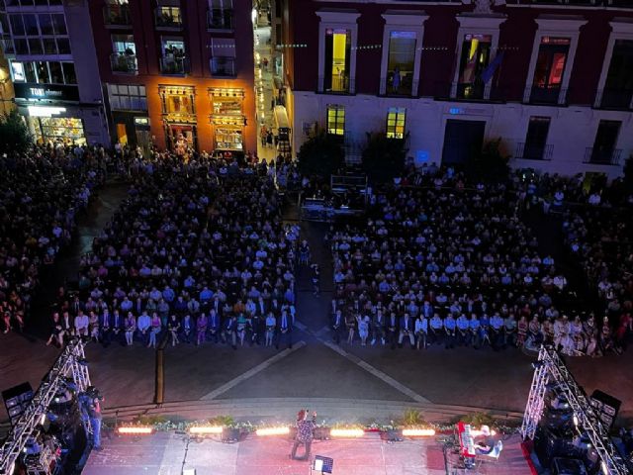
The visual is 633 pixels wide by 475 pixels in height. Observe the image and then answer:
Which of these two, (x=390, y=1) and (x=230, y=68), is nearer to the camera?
(x=390, y=1)

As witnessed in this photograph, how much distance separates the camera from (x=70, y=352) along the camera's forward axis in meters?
15.0

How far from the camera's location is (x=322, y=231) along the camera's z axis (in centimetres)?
2780

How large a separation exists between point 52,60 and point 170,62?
7.88 meters

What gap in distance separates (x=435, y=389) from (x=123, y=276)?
483 inches

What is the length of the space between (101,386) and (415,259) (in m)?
12.3

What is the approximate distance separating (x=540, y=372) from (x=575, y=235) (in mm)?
12127

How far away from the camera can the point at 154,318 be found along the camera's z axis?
19.3 m

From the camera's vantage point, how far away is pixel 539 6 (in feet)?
94.3

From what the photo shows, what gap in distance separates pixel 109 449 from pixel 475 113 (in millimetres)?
24410

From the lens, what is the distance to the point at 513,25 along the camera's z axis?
29.2m

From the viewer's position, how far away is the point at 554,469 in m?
14.9

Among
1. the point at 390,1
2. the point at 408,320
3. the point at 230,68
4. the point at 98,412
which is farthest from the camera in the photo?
the point at 230,68

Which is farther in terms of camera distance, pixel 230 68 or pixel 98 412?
pixel 230 68

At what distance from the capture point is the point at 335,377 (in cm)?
1867

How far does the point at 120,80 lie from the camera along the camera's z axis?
3609cm

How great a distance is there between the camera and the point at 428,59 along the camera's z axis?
30.5 metres

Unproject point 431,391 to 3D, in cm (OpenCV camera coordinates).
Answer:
(368, 492, 1820)

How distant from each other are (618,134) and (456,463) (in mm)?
22837

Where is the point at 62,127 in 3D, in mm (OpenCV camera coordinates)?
(-17138, -7450, 38469)

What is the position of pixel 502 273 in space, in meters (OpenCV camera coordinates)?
(7.21, 1.40, 22.03)

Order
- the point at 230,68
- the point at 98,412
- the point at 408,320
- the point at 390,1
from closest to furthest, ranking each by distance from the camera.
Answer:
the point at 98,412
the point at 408,320
the point at 390,1
the point at 230,68

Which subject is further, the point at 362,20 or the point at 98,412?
the point at 362,20
